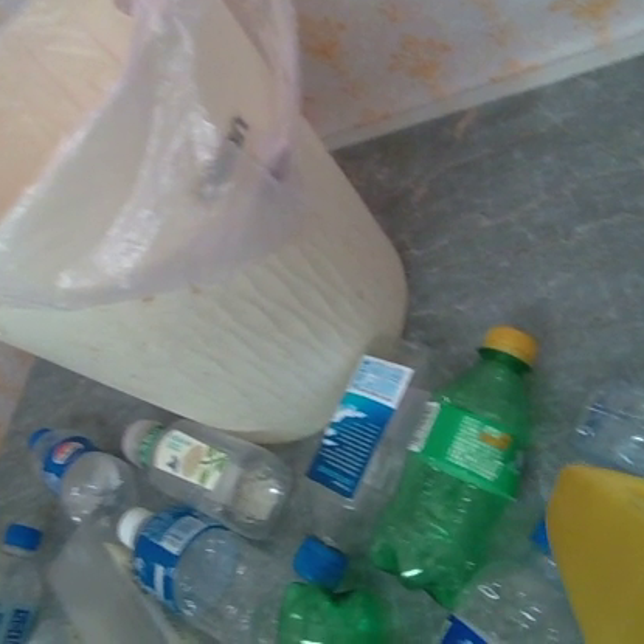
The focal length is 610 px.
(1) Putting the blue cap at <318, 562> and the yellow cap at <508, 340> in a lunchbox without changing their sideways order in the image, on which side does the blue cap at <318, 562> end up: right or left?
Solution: left
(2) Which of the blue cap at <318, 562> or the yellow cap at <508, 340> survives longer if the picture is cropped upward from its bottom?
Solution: the yellow cap
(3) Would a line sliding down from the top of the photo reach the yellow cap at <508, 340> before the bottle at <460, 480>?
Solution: yes
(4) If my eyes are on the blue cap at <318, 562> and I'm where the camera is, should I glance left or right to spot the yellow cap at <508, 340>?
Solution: right
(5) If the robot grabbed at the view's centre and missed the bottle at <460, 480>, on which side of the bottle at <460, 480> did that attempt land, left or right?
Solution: left
